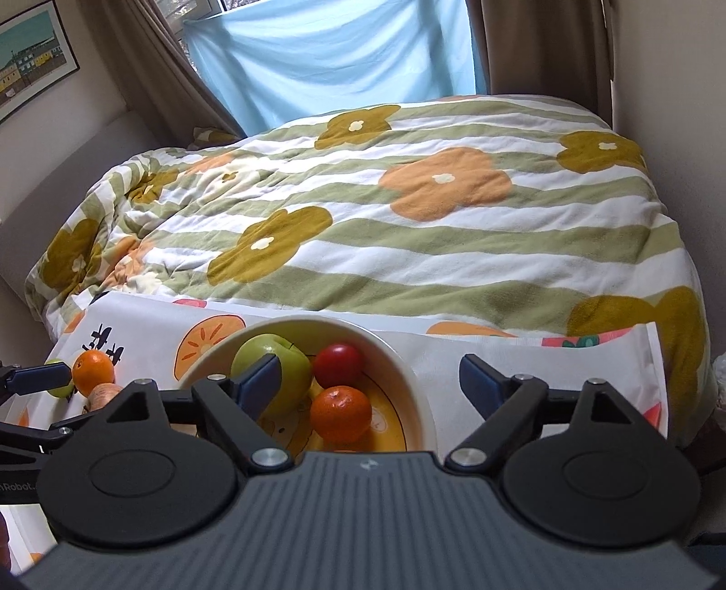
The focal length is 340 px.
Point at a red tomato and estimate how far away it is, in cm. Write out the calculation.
Position in the image: (338, 366)
Edge pixels: (312, 368), (365, 362)
Apparent size = sqrt((365 - 312)**2 + (368 - 362)**2) = 53 px
True size ~ 3.5 cm
Distance = focal length * true size / apparent size = 340 * 3.5 / 53 = 22.5 cm
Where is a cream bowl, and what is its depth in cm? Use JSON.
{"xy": [394, 378], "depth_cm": 19.6}
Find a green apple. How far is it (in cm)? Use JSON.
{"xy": [291, 363], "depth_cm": 19.8}
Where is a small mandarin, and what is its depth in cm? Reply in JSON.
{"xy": [341, 414], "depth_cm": 18.0}
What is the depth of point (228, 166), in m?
1.073
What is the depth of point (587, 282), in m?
0.419
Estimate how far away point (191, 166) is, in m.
1.195
